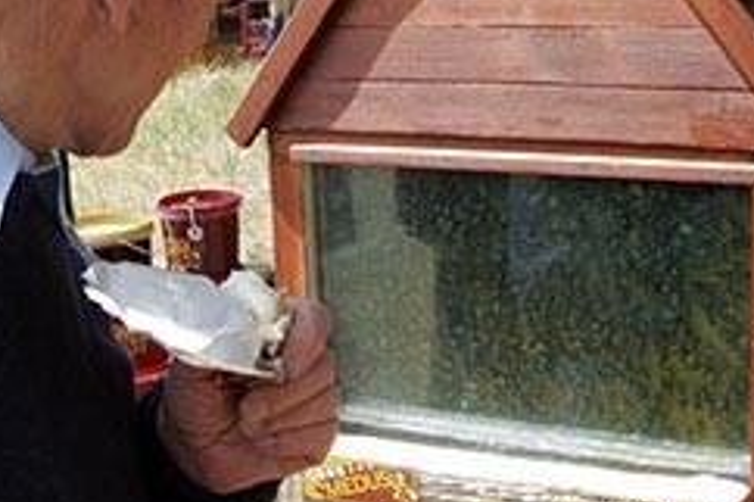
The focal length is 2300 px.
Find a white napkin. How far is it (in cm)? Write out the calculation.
Position in the image: (197, 313)
Endpoints: (85, 279), (285, 338)
Span in pixels = sqrt((285 - 85)^2 + (338 - 279)^2) = 209 px
Real span ≈ 14.0 cm
Distance = focal length * real span / span in pixels = 2300 * 14.0 / 209 = 154.1 cm
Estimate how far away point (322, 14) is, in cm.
214.5
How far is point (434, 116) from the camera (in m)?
2.109
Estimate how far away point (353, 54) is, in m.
2.155
